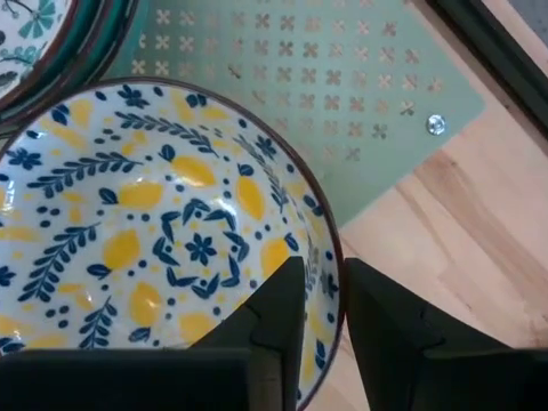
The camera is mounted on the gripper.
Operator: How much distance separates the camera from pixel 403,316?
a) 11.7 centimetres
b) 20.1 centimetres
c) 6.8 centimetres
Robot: c
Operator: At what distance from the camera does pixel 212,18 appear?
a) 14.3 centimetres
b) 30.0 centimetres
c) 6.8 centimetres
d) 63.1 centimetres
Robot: b
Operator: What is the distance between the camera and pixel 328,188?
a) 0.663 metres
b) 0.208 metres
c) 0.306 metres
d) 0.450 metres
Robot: c
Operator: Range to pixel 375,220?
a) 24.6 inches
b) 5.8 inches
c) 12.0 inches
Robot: c
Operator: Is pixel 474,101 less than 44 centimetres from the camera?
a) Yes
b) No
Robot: a
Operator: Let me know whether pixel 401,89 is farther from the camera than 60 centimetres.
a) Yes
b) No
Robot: b
